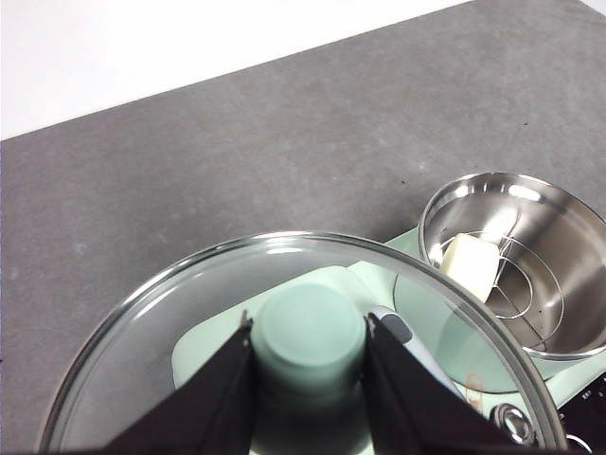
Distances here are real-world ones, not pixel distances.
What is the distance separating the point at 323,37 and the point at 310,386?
66.7 centimetres

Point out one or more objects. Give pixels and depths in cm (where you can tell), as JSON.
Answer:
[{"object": "open small steamer", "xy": [559, 346]}, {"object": "glass lid", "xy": [284, 284]}, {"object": "smooth oblong bun", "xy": [471, 264], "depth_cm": 32.8}]

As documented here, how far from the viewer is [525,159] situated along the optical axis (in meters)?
0.567

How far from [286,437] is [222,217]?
1.280 ft

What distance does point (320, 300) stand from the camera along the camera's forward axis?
11.4 centimetres

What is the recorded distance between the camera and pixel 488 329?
167mm

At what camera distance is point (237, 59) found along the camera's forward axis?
0.621m

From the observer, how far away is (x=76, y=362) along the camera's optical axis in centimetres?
14.6

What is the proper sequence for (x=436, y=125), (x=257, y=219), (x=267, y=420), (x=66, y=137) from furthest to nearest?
(x=436, y=125) → (x=66, y=137) → (x=257, y=219) → (x=267, y=420)

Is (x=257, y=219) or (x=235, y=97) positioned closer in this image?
(x=257, y=219)

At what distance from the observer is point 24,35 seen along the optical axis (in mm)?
451

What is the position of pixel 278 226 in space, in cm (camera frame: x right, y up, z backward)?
(-3.5, 0.2, -48.0)

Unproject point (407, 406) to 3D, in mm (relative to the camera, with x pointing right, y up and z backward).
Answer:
(17, -31, -76)

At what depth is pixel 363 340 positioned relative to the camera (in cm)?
10.2

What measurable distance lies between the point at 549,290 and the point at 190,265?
32.2 centimetres

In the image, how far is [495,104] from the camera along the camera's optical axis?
0.626 m

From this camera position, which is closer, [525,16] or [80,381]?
[80,381]

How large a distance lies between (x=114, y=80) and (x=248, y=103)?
170mm
